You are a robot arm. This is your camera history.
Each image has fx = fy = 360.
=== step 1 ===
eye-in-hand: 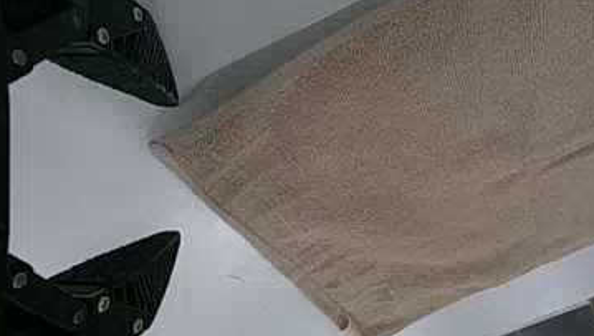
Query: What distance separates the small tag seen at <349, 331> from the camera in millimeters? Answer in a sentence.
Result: The distance between the camera and the small tag seen at <349, 331> comes out to 348 millimeters.
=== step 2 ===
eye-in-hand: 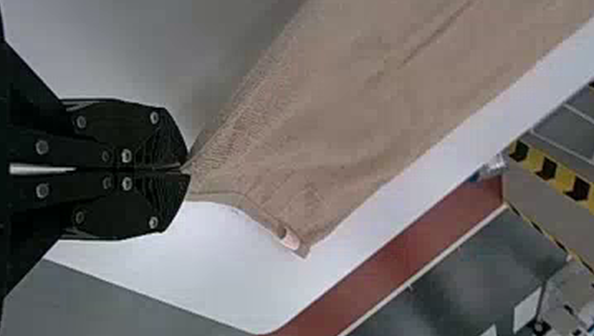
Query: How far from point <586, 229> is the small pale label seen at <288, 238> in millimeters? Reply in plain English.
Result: Straight-line distance, the small pale label seen at <288, 238> to point <586, 229>: 2366 millimeters.
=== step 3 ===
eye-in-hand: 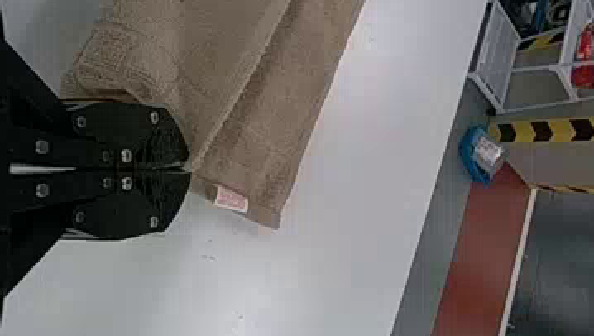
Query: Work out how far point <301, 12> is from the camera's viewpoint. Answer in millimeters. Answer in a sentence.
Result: The estimated depth of point <301, 12> from the camera is 334 millimeters.
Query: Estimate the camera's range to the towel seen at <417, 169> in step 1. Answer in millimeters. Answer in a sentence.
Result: Relative to the camera, the towel seen at <417, 169> in step 1 sits at a depth of 250 millimeters.
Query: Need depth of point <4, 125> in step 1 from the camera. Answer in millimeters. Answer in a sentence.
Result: The z-distance from the camera to point <4, 125> in step 1 is 113 millimeters.
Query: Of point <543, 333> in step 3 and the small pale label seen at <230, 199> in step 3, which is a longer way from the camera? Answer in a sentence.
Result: As for point <543, 333> in step 3 and the small pale label seen at <230, 199> in step 3, the farther away is point <543, 333> in step 3.
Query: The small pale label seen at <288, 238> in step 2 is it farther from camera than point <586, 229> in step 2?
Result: No
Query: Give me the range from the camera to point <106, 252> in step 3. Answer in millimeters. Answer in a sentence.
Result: Seen from the camera, point <106, 252> in step 3 lies at a depth of 255 millimeters.
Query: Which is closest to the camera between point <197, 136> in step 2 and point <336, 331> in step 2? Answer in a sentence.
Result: For point <197, 136> in step 2 versus point <336, 331> in step 2, closer to the camera is point <197, 136> in step 2.
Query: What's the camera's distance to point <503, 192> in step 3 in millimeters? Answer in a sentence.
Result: The distance between the camera and point <503, 192> in step 3 comes out to 2387 millimeters.
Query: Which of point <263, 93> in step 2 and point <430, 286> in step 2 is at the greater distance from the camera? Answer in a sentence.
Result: Between point <263, 93> in step 2 and point <430, 286> in step 2, the more distant from the lens is point <430, 286> in step 2.
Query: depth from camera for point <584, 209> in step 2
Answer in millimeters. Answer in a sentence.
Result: In camera coordinates, point <584, 209> in step 2 has a depth of 1927 millimeters.
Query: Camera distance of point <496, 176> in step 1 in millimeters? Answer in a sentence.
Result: The camera sees point <496, 176> in step 1 at a depth of 265 millimeters.
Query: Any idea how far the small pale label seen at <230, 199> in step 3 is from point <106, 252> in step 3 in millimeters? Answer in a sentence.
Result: The direct distance between the small pale label seen at <230, 199> in step 3 and point <106, 252> in step 3 works out to 93 millimeters.
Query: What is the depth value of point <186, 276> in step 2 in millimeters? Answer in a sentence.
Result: In camera coordinates, point <186, 276> in step 2 has a depth of 408 millimeters.
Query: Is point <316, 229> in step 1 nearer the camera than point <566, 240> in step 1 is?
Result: Yes
